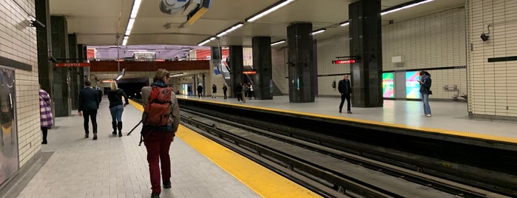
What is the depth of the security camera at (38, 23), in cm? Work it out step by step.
Edge pixels: (30, 24), (45, 25)
Real size ≈ 27.5 cm
Size in pixels = √((45 − 30)² + (25 − 24)²) = 15 px
Focal length ≈ 370 px
Depth = focal length × real size / size in pixels = 370 × 27.5 / 15 = 678.3 cm
